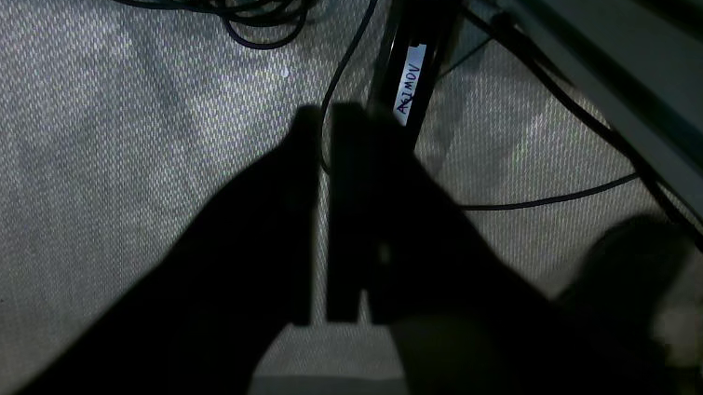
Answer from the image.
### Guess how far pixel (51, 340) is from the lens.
38.2 inches or so.

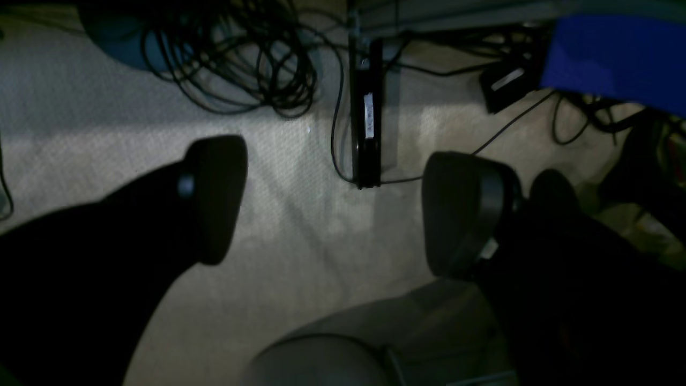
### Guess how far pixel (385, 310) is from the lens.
47.6 inches or so.

